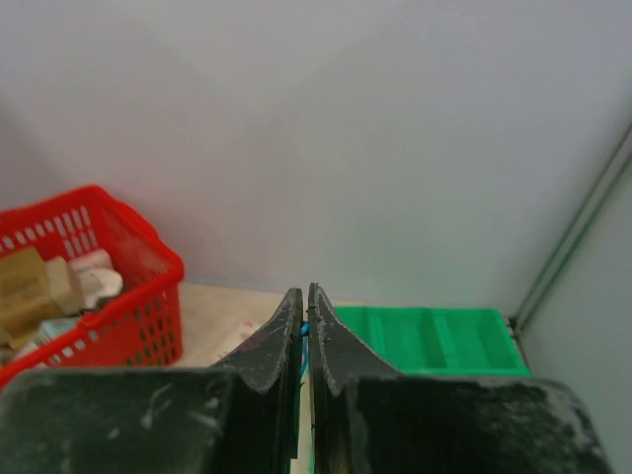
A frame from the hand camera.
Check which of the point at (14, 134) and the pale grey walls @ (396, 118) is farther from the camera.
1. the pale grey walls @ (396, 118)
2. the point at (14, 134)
2. the point at (14, 134)
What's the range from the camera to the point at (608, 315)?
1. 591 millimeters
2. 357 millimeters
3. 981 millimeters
1. 591 millimeters
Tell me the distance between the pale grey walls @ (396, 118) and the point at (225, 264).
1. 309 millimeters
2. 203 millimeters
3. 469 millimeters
3. 469 millimeters
